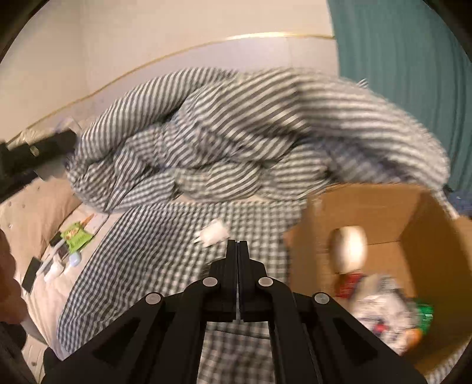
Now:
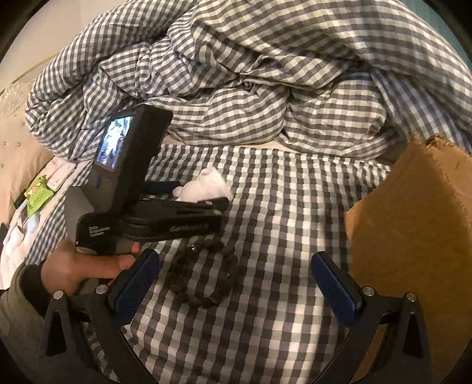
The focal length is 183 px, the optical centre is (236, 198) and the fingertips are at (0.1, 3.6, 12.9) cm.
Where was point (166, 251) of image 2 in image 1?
[191, 275]
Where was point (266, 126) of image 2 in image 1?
[248, 187]
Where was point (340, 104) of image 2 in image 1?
[293, 165]
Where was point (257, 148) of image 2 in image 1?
[244, 202]
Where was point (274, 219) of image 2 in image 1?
[255, 244]
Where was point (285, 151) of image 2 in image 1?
[262, 202]
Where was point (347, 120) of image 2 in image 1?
[299, 175]
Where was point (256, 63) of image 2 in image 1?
[236, 149]
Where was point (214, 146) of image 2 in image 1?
[216, 203]
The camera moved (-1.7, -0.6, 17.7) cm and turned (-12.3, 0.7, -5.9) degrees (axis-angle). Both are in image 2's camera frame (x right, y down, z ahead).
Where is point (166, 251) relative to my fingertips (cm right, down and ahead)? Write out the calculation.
Same point in image 1: (191, 275)
Lens distortion: too large to triangulate
Depth by eye ≈ 20.0 cm
Right of the camera ≈ -8.2 cm
Down from the camera ≈ 6.3 cm
Offset = (right, down, depth) − fingertips = (-8.2, 6.3, 20.0) − (0.1, 3.6, 12.9) = (-8.3, 2.7, 7.1) cm
Between the fingers? no
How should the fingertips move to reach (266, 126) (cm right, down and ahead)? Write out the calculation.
Same point in image 1: (248, 187)
Lens distortion: too large to triangulate
Depth by eye ≈ 28.7 cm
Right of the camera ≈ 5.2 cm
Down from the camera ≈ -12.0 cm
Offset = (right, down, depth) − fingertips = (5.2, -12.0, 28.7) − (0.1, 3.6, 12.9) = (5.1, -15.6, 15.8) cm
Between the fingers? no
